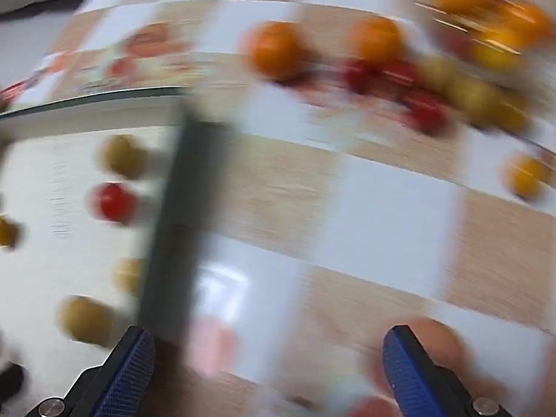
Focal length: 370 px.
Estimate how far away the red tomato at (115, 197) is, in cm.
20.4
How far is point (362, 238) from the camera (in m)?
0.182
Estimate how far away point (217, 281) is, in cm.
19.1
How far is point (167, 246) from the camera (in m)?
0.192
